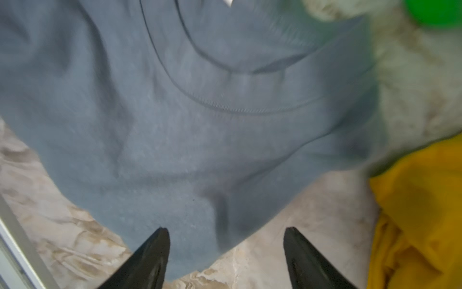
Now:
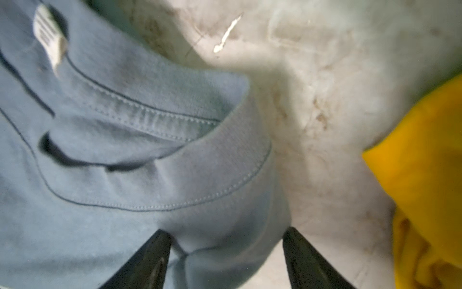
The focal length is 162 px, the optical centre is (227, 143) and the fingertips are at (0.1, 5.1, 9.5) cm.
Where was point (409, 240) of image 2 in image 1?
[384, 238]
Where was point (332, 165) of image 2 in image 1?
[350, 182]
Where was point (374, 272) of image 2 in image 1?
[357, 263]
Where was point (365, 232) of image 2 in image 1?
[358, 232]
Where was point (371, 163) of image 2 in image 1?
[373, 185]
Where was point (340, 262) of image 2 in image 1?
[338, 252]
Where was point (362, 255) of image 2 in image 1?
[352, 249]
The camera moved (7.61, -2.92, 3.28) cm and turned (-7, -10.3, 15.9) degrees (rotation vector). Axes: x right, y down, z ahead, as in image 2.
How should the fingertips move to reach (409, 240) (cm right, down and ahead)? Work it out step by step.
Same point in image 1: (384, 238)
Lens distortion: small
With the camera's turn undone = (384, 238) rotated by (7, 10.3, -15.9) degrees = (465, 174)
Shift in y = 174 − 240 = -66 px
Pixels from centre = 174 − 143 = 31 px
Depth = (focal length × move down − pixels from centre × move ahead) ÷ shift = (162 × (-2.92) − 31 × 3.28) ÷ (-66) = (-473.04 − 101.68) ÷ (-66) = -574.72 ÷ (-66) = 8.7 cm
Right of the camera ≈ 9.8 cm
Down from the camera ≈ 4.9 cm
From the fingertips = (right, down, depth) − fingertips = (9.8, 4.9, 8.7) − (0.1, 5.1, 9.5) = (9.7, -0.2, -0.8) cm
Between the fingers? no
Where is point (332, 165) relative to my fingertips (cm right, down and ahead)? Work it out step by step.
Same point in image 1: (350, 182)
Lens distortion: small
With the camera's turn undone = (350, 182) rotated by (7, 10.3, -15.9) degrees = (407, 122)
Shift in x = 407 − 332 = 75 px
Pixels from centre = 407 − 227 = 180 px
Depth = (focal length × move right − pixels from centre × move ahead) ÷ shift = (162 × 7.61 − 180 × 3.28) ÷ 75 = (1232.82 − 590.4) ÷ 75 = 642.42 ÷ 75 = 8.6 cm
Right of the camera = (x − centre x) × depth ÷ focal length = (332 − 227) × 8.6 ÷ 162 = 5.6 cm
Down from the camera = (y − centre y) × depth ÷ focal length = (165 − 143) × 8.6 ÷ 162 = 1.2 cm
From the fingertips = (right, down, depth) − fingertips = (5.6, 1.2, 8.6) − (0.1, 5.1, 9.5) = (5.5, -3.9, -0.9) cm
Between the fingers? no
